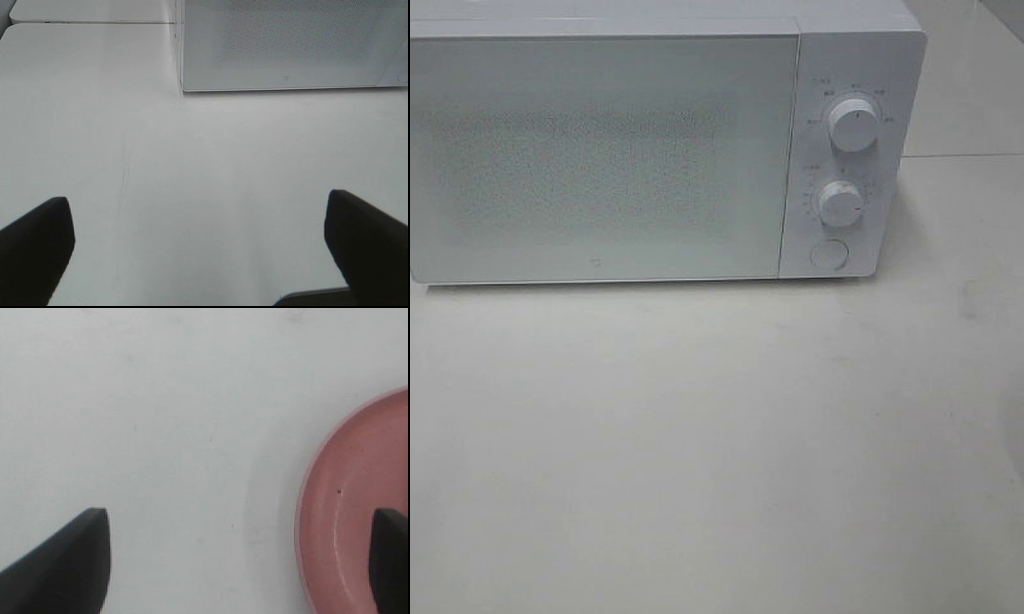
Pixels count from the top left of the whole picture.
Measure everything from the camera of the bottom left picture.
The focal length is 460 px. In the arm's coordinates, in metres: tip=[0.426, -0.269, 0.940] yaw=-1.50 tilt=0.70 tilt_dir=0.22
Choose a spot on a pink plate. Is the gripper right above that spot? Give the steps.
Pink plate: at (371, 494)
Spot straight below the gripper: (269, 564)
Offset right in the picture ≈ 0.070 m
Offset up in the picture ≈ 0.045 m
Picture right, in the arm's axes = (cos(yaw), sin(yaw)) = (cos(-1.50), sin(-1.50)) = (0.071, -0.997)
Picture up, in the arm's axes = (-sin(yaw), cos(yaw)) = (0.997, 0.071)
Move = offset right * picture right + offset up * picture up = 0.070 * (0.071, -0.997) + 0.045 * (0.997, 0.071) = (0.050, -0.067) m
Goal = tip + move = (0.426, -0.269) + (0.050, -0.067) = (0.476, -0.336) m
Length of the move = sqrt(0.050^2 + (-0.067)^2) = 0.084 m
Lined up (within 0.02 m)? 0.084 >= 0.02, so no
